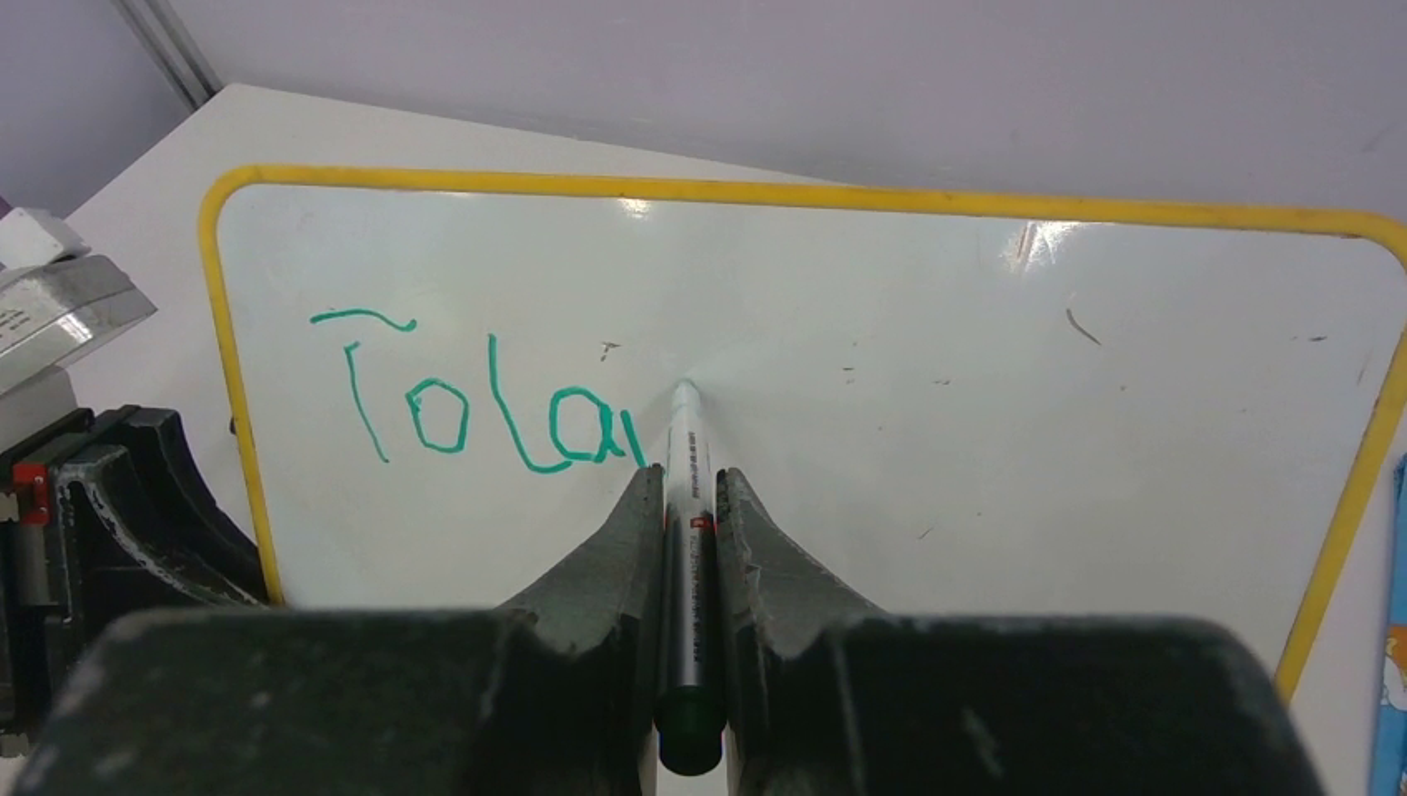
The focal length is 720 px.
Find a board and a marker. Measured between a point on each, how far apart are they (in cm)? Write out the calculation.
Board: at (1052, 397), depth ≈ 20.5 cm
Marker: at (691, 713), depth ≈ 8.6 cm
Offset across the image ≈ 10.9 cm
Depth offset = 20.5 - 8.6 = 11.9 cm
Distance = √(offset across the image² + depth offset²) = √(10.9² + 11.9²) = 16.1 cm
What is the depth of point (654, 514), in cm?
11.6
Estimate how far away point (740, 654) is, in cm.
7.3
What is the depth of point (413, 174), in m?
0.215
